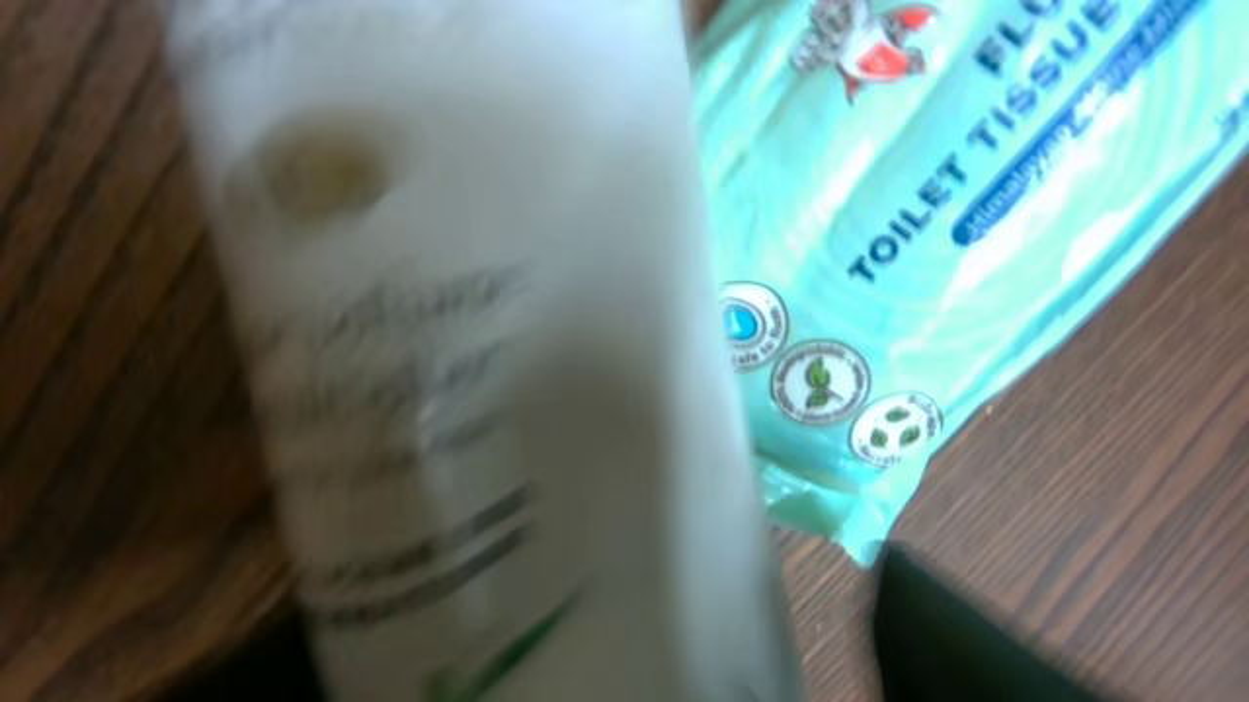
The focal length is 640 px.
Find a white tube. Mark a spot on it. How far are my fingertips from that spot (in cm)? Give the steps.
Where the fingertips would meet: at (621, 577), depth ≈ 9.5 cm
White tube: at (443, 139), depth ≈ 8.1 cm
Forward = object depth - fingertip depth = 8.1 - 9.5 = -1.4 cm
Right of the fingertips ≈ -2.3 cm
Down from the fingertips ≈ -6.1 cm
Straight-line distance = sqrt(forward^2 + right^2 + down^2) = sqrt((-1.4)^2 + (-2.3)^2 + (-6.1)^2) = 6.7 cm
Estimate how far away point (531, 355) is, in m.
0.086
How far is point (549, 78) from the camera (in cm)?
8.2
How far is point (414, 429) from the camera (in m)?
0.082
